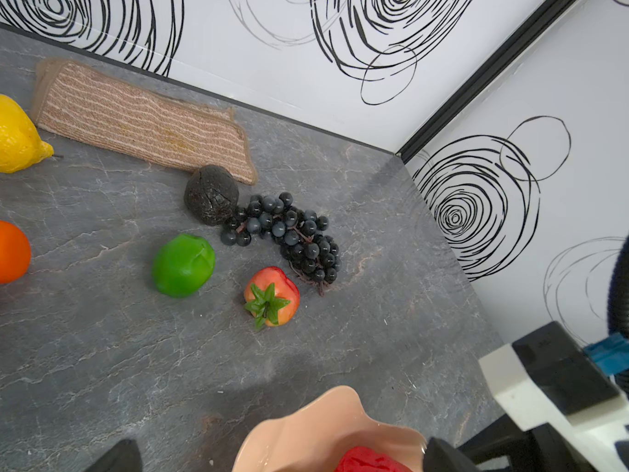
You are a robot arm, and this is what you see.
- Calling sorted(objects, key=lambda o: o.y) on pixel coordinates with y pointing down, which is first, the dark avocado at <211, 194> or the strawberry at <272, 296>?
= the dark avocado
- In image coordinates where x increases rightward, what sign, negative or positive, does the horizontal displacement from the dark avocado at <211, 194> to the lemon at <0, 133> have?
= negative
- Would shifting the lemon at <0, 133> to the left, in the camera's view, reduce its clearance from the strawberry at <272, 296>?
= no
- As the wrist camera sees it, which direction, left or right, brings the gripper toward contact with the dark avocado at <211, 194>?
= left
